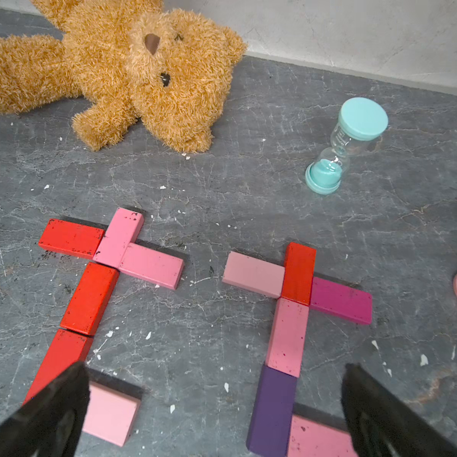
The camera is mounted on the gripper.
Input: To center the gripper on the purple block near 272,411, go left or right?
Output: right
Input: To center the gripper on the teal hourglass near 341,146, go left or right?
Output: right
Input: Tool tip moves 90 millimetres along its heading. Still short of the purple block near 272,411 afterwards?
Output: no
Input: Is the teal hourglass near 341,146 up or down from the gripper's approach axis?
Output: up
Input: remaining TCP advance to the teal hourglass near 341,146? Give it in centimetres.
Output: 20.8
